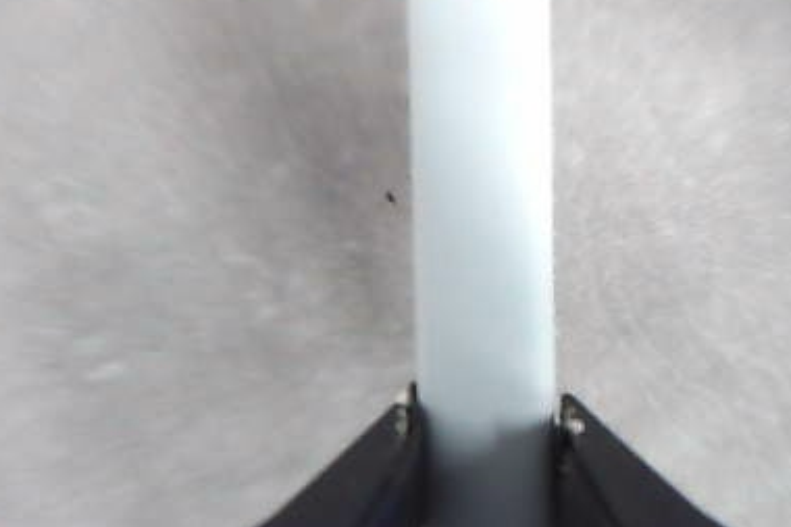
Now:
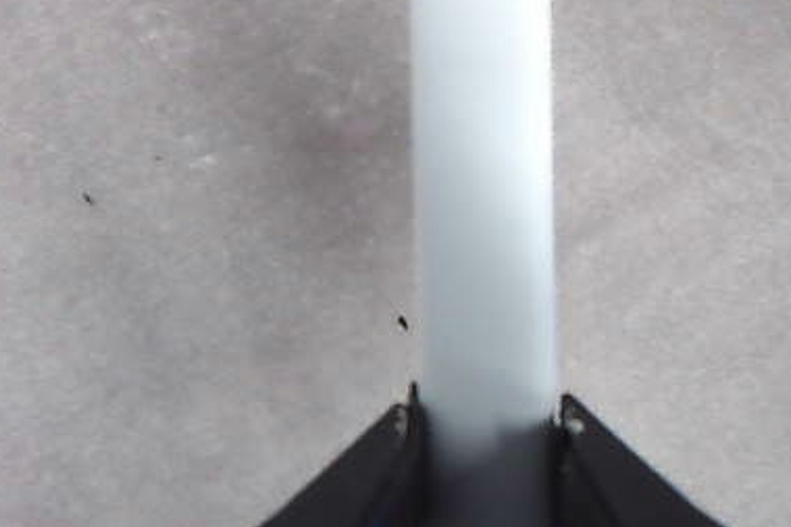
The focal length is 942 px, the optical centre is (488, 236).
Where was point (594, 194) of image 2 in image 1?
hidden
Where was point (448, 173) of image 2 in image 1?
moved
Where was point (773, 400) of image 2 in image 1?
out of view
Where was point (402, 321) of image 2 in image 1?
out of view
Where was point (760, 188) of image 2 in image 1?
[764, 418]
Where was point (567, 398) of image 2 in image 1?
on the gripper
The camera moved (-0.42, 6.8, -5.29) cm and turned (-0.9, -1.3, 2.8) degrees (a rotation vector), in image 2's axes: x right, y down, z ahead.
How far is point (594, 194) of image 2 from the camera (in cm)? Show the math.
In image 1: hidden, so can't triangulate
Estimated depth: about 35.7 cm
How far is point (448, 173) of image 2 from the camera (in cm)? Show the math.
In image 1: it moved, so can't triangulate
Estimated depth: about 11.8 cm
